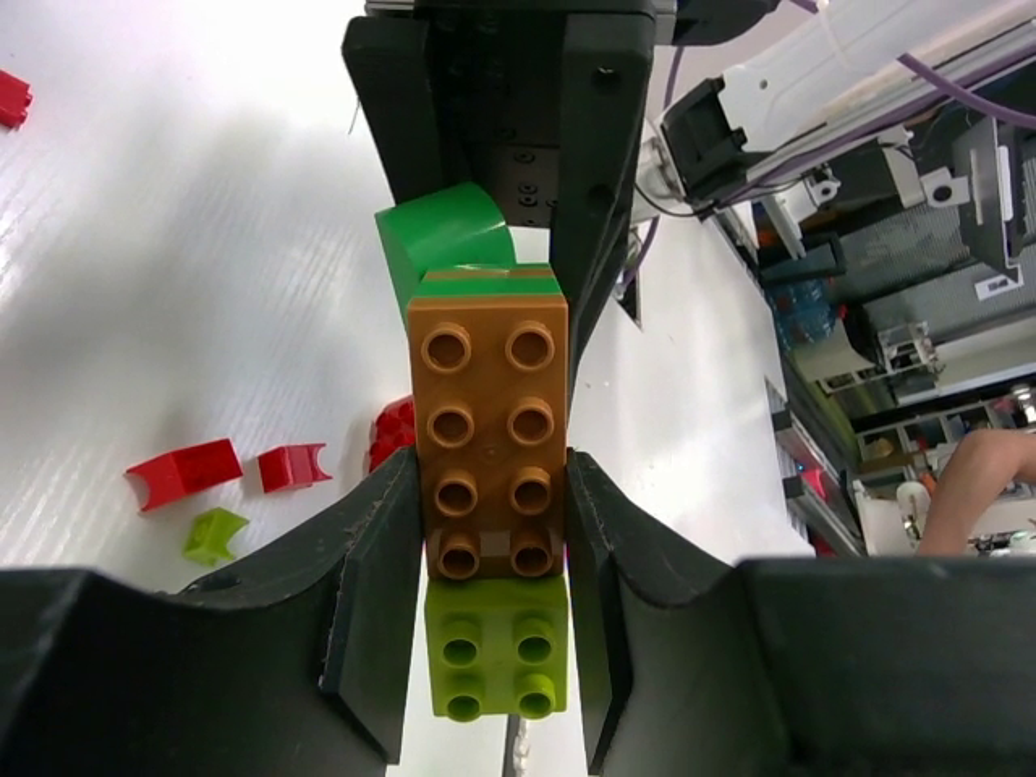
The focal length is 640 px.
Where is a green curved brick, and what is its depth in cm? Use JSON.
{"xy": [497, 632], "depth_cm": 14.0}
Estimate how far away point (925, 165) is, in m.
0.894
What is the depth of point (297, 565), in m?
0.082
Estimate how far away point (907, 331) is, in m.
5.103
